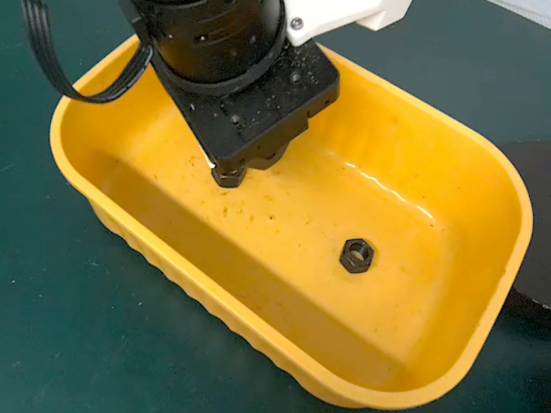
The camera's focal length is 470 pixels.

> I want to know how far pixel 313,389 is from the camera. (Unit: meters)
0.252 m
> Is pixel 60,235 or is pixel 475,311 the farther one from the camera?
pixel 60,235
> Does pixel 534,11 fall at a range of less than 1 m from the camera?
yes
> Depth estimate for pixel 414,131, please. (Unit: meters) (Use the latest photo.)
0.306 m
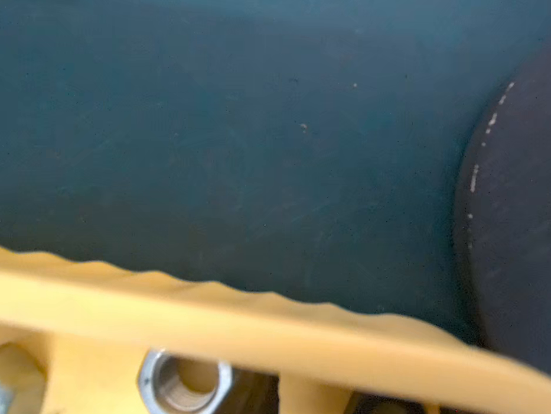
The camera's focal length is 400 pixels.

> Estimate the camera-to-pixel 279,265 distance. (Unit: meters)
0.123 m
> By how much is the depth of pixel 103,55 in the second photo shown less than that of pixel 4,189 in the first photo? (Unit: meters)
0.169 m
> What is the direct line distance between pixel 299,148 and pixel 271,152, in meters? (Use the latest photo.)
0.009 m
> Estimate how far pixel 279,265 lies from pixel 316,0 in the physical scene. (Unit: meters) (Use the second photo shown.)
0.079 m
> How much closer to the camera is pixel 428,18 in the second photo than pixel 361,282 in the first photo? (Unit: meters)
0.192 m
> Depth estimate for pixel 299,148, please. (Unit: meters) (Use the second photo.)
0.123 m
